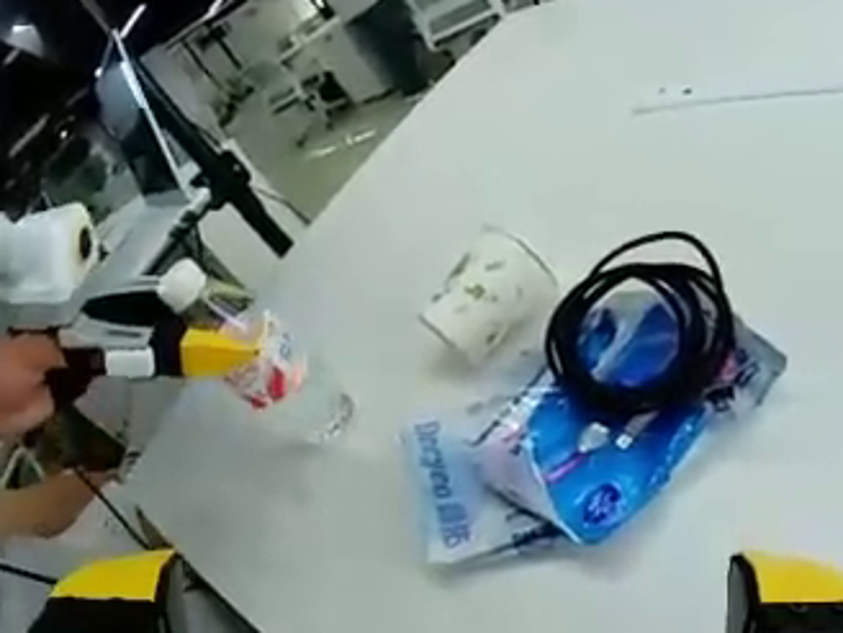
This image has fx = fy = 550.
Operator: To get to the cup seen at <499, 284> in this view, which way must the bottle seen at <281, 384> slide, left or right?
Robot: right
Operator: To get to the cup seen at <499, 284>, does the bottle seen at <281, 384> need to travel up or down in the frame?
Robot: up
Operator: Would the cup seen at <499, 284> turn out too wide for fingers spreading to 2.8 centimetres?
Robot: yes
